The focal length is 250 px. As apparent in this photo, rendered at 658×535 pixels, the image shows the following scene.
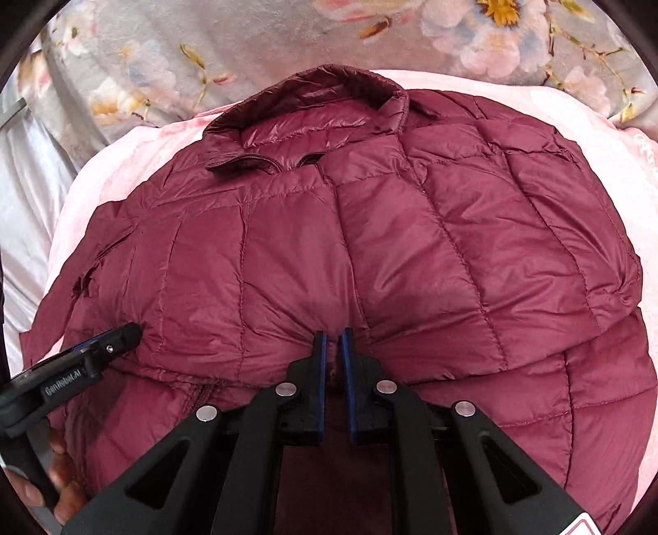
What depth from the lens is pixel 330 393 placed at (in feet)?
0.334

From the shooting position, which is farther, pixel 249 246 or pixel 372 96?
pixel 372 96

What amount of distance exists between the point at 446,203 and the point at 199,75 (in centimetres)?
45.3

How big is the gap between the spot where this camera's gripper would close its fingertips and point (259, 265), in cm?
6.1

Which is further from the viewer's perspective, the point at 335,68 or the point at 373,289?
the point at 335,68

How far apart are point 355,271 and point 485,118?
0.568 ft

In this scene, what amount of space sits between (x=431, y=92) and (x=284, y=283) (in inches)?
8.54

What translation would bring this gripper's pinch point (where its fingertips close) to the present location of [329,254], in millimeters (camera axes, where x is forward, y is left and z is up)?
(1, 1, 48)

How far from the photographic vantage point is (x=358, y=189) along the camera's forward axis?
14.4 centimetres

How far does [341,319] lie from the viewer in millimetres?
116

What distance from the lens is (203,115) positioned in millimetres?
371

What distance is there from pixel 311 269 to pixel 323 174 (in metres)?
0.072

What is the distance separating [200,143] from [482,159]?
32.3 centimetres

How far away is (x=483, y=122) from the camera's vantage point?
138 millimetres

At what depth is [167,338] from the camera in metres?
0.134

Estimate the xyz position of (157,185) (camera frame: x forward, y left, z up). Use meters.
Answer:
(0.265, 0.228, 0.121)

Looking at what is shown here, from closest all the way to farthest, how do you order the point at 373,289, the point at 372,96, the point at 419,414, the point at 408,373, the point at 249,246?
the point at 419,414
the point at 408,373
the point at 373,289
the point at 249,246
the point at 372,96

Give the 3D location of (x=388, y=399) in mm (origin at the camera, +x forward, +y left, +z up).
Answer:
(69, -17, -36)

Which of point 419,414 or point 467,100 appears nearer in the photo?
point 419,414

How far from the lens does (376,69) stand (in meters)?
0.289

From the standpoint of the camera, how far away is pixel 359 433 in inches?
2.47

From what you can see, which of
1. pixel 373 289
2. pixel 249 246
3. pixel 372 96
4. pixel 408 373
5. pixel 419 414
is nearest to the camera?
pixel 419 414

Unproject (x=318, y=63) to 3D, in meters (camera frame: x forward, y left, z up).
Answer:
(0.285, 0.018, 0.322)

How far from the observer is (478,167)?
12.3 cm

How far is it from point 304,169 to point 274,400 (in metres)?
0.151

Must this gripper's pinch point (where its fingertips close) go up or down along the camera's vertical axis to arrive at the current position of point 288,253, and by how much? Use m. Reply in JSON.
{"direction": "up", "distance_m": 0.049}

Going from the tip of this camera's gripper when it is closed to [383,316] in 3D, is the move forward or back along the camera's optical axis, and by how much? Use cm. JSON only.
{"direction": "back", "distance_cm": 2.0}
